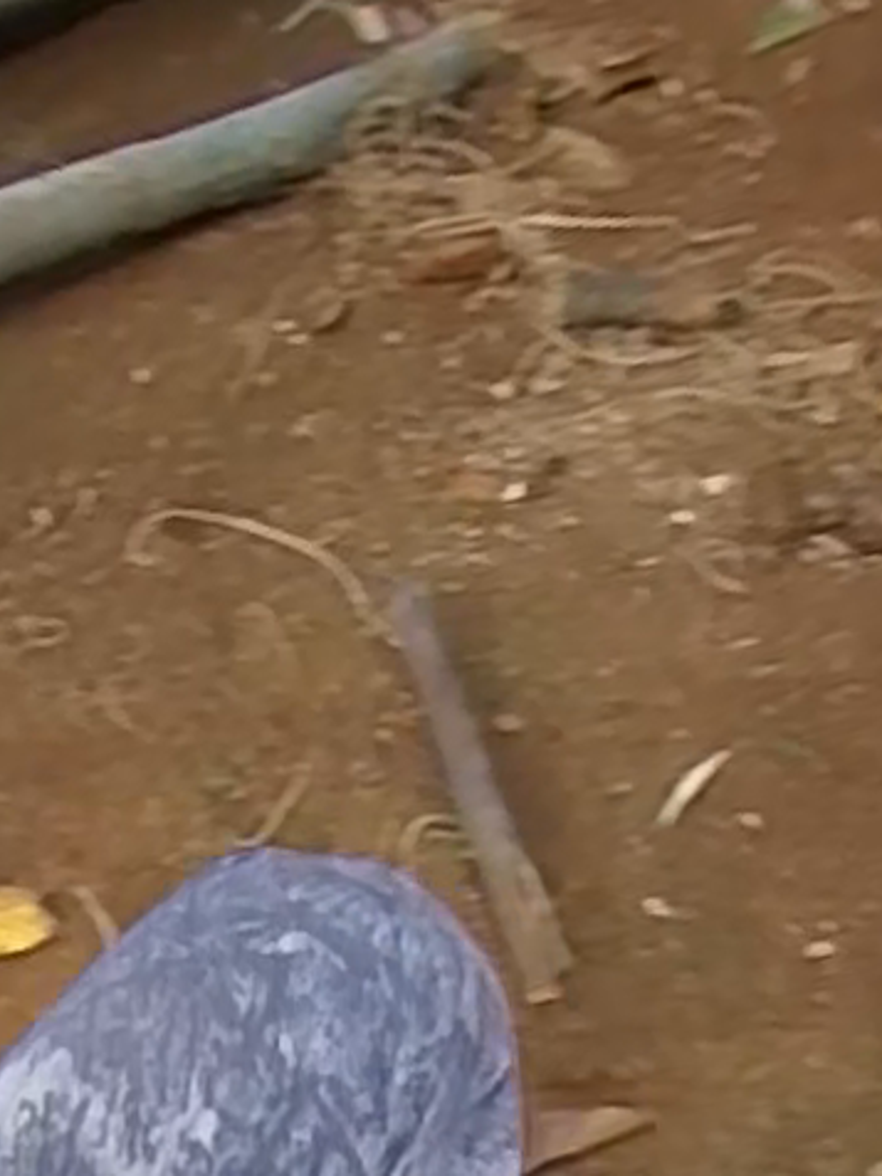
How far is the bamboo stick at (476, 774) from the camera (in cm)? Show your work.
Edges: (398, 583), (556, 998)
Real span ≈ 27.7 cm
Span in pixels = √((556 - 398)² + (998 - 583)²) = 444 px
Focal length ≈ 1720 px
Distance = focal length · real span / span in pixels = 1720 · 27.7 / 444 = 107.3 cm
